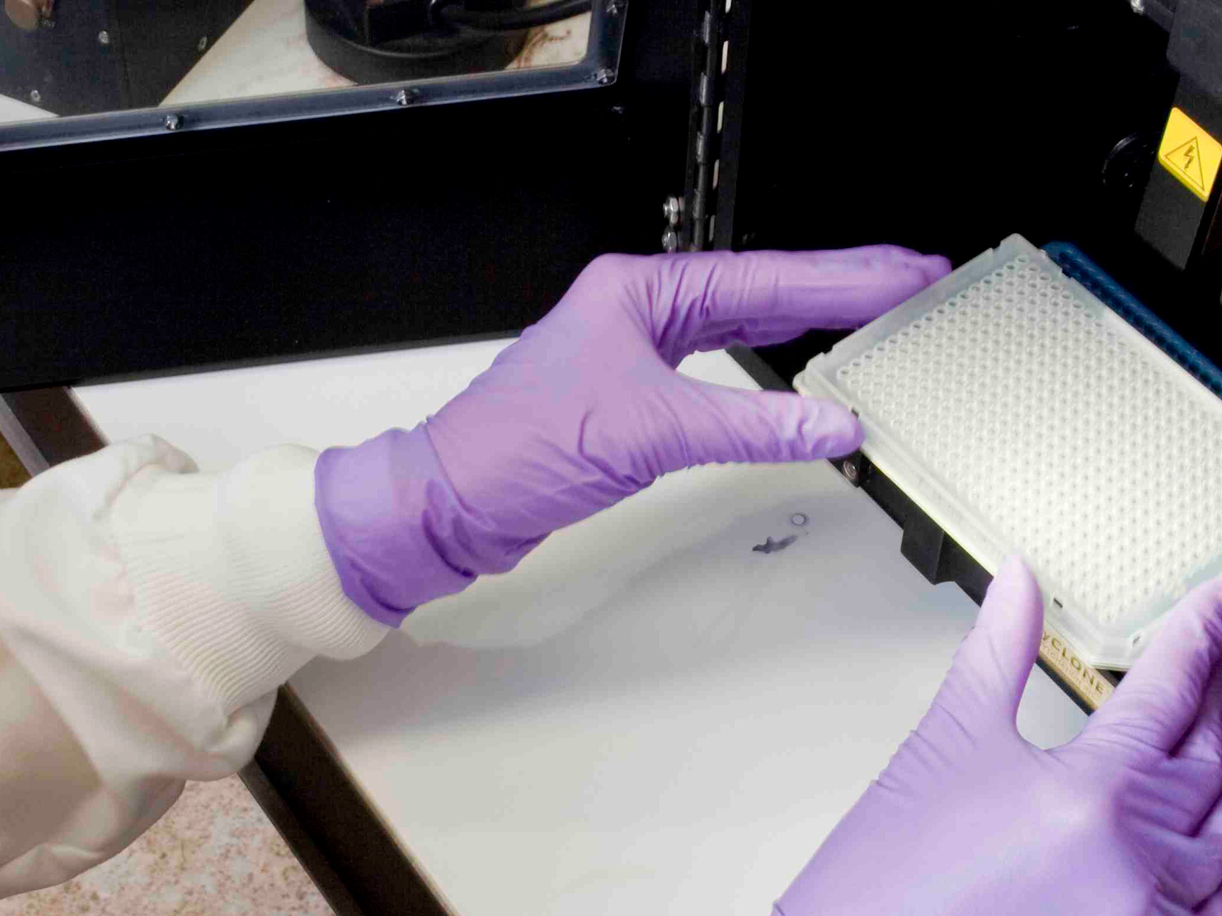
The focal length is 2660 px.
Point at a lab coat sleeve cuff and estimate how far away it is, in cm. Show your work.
Location: (238, 574)
Edge pixels: (151, 471), (310, 661)
Span in the image = sqrt((310 - 151)**2 + (661 - 471)**2) = 248 px
True span ~ 6.7 cm
Depth = focal length * true span / span in the image = 2660 * 6.7 / 248 = 71.9 cm
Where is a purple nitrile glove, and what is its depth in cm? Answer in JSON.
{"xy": [980, 900], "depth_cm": 62.8}
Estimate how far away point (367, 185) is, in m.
0.824
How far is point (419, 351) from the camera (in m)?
0.848
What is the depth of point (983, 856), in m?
0.634
